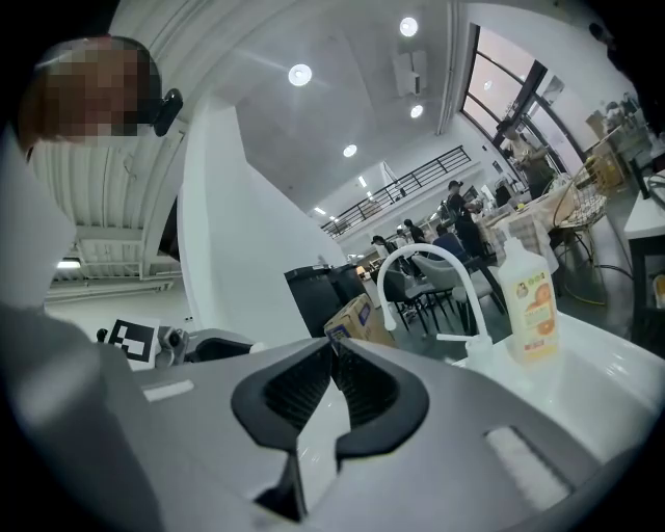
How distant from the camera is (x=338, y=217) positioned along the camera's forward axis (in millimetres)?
6175

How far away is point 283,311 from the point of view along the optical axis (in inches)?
18.15

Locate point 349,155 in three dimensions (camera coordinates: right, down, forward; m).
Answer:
(0.512, -3.768, 4.937)

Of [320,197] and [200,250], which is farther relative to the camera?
[320,197]

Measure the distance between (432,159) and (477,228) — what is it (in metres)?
4.457

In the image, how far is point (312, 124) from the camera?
3.648m

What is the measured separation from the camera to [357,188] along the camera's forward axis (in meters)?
5.986

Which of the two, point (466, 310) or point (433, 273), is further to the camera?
point (466, 310)

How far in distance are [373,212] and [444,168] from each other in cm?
321.8

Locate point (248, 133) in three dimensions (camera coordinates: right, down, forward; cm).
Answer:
(-233.3, -346.1, 321.9)

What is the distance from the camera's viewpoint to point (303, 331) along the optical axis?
1.618 ft

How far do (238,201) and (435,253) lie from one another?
620 millimetres

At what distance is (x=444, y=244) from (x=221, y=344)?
5.811ft

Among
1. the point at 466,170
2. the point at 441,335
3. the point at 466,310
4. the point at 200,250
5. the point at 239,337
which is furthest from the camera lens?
the point at 466,170

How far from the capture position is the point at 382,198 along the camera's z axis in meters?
5.716

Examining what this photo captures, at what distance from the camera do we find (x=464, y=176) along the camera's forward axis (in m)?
4.167

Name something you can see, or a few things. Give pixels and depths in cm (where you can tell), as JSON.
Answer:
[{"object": "white arched faucet", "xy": [419, 249], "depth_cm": 28.7}, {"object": "orange-labelled soap bottle", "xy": [530, 299]}]

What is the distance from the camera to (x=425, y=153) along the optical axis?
4876mm
